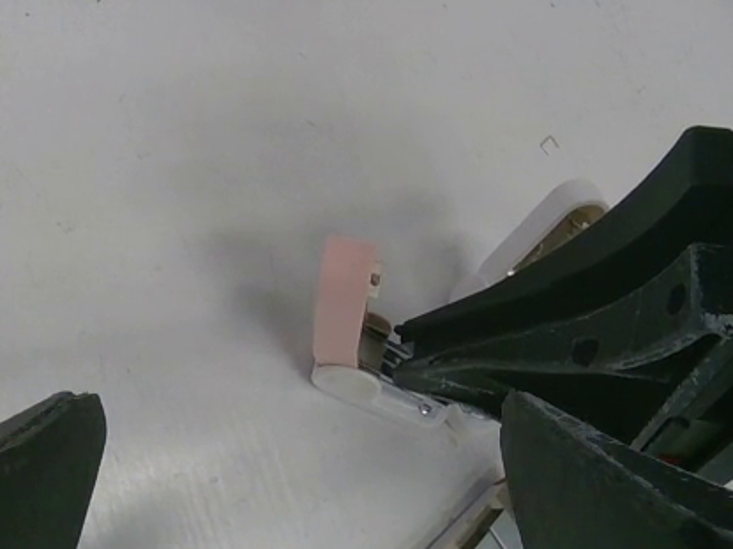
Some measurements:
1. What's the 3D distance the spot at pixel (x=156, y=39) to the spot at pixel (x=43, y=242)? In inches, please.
around 4.0 inches
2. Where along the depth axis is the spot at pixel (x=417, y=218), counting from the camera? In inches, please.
around 12.7 inches
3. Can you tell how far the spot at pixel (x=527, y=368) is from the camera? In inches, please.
around 8.3 inches
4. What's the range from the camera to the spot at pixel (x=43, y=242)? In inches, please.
around 8.6 inches
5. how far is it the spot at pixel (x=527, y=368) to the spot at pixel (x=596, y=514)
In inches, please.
around 4.3 inches
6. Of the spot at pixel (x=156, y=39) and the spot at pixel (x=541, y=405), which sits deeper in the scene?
the spot at pixel (x=156, y=39)
